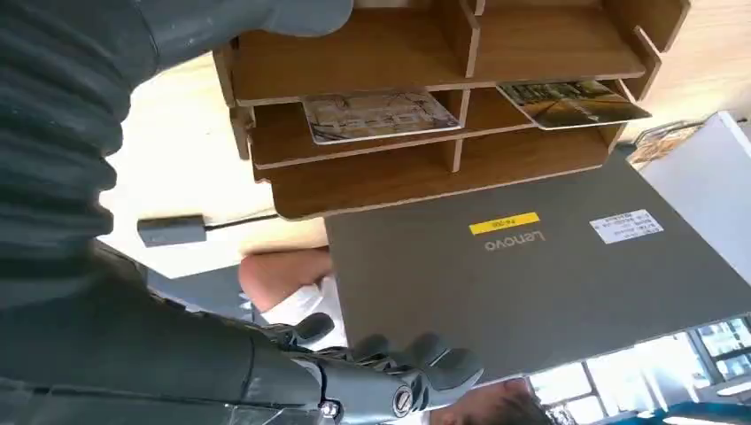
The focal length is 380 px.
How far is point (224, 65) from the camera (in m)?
0.146
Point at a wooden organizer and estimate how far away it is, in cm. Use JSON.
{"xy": [444, 169], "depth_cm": 21.2}
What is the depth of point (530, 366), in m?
0.308
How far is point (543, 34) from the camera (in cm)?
19.5
